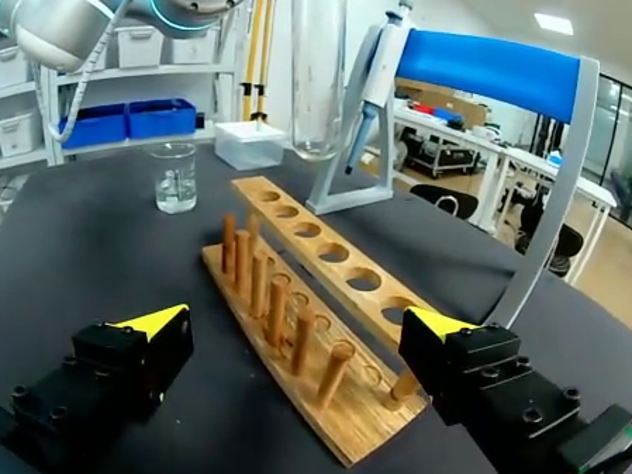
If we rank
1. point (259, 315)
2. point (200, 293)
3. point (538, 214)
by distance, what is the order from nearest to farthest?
point (259, 315) < point (200, 293) < point (538, 214)

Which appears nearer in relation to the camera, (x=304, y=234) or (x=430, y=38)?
(x=304, y=234)

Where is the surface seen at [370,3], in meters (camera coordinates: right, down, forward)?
(0.627, -2.425, 2.376)

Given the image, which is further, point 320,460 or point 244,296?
point 244,296

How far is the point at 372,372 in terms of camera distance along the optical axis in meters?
0.195

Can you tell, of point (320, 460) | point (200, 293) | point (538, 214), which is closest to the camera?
point (320, 460)

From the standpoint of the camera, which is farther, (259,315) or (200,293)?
(200,293)

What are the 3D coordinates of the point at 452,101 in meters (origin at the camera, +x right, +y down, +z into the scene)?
(1.495, -1.405, 2.711)

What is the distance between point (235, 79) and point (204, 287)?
5.623 ft

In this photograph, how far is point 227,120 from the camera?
1.992 meters

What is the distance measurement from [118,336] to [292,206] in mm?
185

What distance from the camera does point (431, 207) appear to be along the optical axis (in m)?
0.490

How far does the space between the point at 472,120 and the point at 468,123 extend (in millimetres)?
93

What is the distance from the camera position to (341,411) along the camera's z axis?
6.52 inches

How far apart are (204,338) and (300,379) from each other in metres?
0.085

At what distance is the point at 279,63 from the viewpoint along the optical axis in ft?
7.241

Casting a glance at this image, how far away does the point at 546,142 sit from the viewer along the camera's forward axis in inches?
86.34

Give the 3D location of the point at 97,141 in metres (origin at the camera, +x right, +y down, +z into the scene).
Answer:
(-1.215, -0.505, 1.264)

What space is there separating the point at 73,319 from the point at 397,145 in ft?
10.396

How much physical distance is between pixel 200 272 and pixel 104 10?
0.973 ft

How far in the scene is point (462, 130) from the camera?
1722 mm

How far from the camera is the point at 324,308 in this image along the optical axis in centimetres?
24.9

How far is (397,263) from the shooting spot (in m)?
0.338
